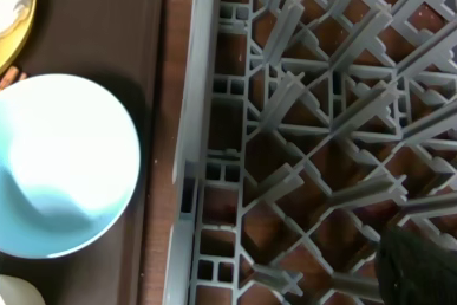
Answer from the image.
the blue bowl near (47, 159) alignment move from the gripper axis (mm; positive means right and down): -100, 73
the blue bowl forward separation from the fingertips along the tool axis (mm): 176
